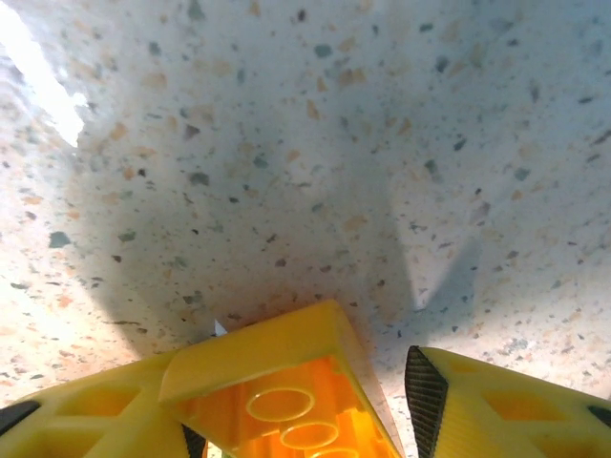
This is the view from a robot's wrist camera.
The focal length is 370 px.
Query: Can you tell how far the yellow-orange lego at (286,391) is from the camera?
Result: 7 cm
Query: Please report the distance between the lens and the point at (335,302).
Result: 8 cm
Query: From the camera, how far is the point at (525,136)?
Result: 6 cm
Query: From this vantage point, how far off is the point at (539,405)?
Result: 6 cm
Query: Which one's nearer, the point at (91,403) or the point at (413,425)?
Result: the point at (91,403)
Query: Distance between the point at (91,403) and the yellow-orange lego at (286,391) please
Result: 4 cm
Query: Estimate the camera's range to the point at (321,146).
Result: 6 cm
Query: i need the depth for the point at (609,152)
Result: 7 cm
